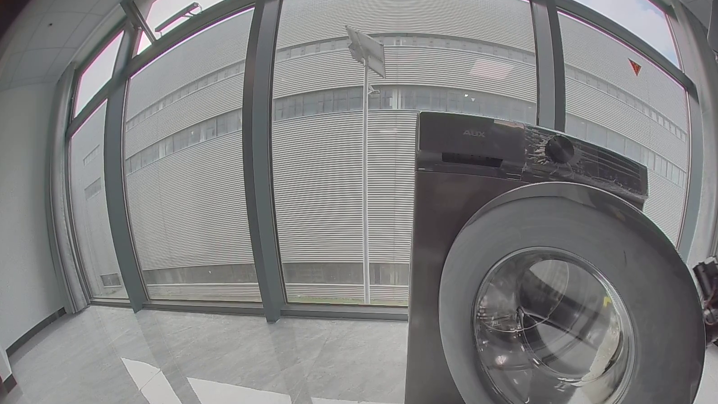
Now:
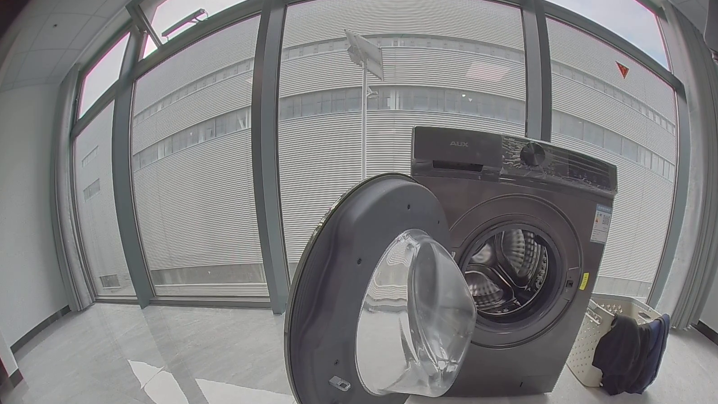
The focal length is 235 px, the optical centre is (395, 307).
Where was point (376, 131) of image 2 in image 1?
[377, 131]
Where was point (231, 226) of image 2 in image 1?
[223, 228]
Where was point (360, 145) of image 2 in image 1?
[360, 145]
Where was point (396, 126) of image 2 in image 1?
[398, 126]
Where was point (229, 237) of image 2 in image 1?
[222, 240]
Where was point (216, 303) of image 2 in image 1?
[209, 308]
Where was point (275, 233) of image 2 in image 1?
[269, 236]
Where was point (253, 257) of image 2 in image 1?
[250, 258]
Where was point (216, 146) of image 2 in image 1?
[209, 144]
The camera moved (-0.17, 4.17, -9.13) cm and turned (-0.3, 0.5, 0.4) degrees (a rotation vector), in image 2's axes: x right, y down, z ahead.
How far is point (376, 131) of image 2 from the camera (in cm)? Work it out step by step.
Same point in image 1: (377, 131)
Lens distortion: too large to triangulate
Depth by eye ≈ 104.7 cm
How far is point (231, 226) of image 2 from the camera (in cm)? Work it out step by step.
Same point in image 1: (223, 228)
Lens distortion: too large to triangulate
Depth by eye ≈ 126.9 cm
